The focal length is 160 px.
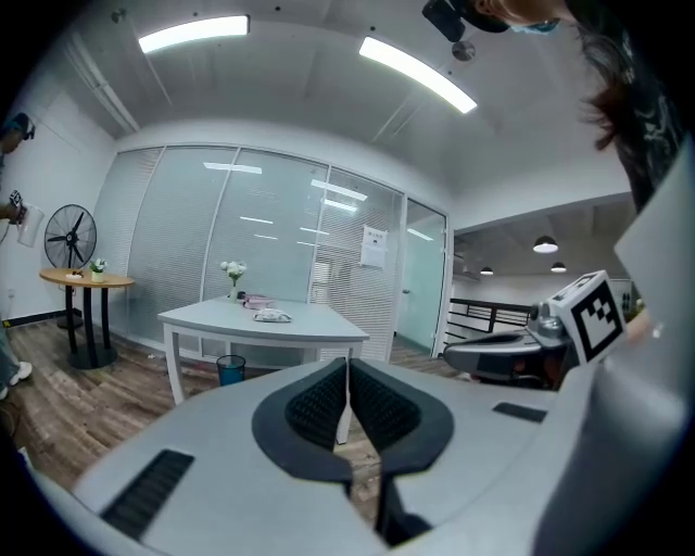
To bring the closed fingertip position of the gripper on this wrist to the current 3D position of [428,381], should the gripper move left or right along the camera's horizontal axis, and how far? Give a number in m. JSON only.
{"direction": "right", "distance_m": 0.030}

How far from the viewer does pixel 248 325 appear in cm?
68.0

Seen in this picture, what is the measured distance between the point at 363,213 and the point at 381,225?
28.8cm

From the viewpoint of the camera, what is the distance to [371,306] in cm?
196.6

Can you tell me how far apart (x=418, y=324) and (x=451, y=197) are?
2.387 meters

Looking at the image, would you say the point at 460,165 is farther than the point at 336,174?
Yes

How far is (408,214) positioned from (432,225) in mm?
544

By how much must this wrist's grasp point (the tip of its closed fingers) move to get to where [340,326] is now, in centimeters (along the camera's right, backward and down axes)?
(-5.0, -82.6, 22.8)

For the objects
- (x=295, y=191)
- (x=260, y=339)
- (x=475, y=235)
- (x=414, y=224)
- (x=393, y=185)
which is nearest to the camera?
(x=260, y=339)

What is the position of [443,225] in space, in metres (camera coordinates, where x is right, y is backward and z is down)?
(1.669, -2.546, -0.925)

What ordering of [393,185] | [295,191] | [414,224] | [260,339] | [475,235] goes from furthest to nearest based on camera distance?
1. [475,235]
2. [414,224]
3. [393,185]
4. [295,191]
5. [260,339]

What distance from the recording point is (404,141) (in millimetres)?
2217

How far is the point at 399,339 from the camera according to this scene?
2581 mm

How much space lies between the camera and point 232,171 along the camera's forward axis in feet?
4.674

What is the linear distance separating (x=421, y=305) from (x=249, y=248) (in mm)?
2451

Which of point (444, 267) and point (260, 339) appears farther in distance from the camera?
point (444, 267)

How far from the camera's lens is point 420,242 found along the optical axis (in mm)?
2421

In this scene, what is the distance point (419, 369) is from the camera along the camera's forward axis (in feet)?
6.292

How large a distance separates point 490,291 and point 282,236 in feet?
11.978

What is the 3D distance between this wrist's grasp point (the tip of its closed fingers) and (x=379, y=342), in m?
2.085

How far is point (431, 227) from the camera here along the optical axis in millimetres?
2501

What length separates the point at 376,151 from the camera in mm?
2044

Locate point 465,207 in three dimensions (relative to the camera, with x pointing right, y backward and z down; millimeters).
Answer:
(2085, -2413, -1251)

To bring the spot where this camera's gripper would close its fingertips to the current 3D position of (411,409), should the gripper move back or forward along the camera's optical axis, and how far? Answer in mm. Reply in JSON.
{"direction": "back", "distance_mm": 58}

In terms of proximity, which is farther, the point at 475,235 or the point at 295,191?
the point at 475,235

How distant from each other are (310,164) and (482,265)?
3.591 metres

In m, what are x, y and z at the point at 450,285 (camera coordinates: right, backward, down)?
(1.702, -2.467, 0.112)
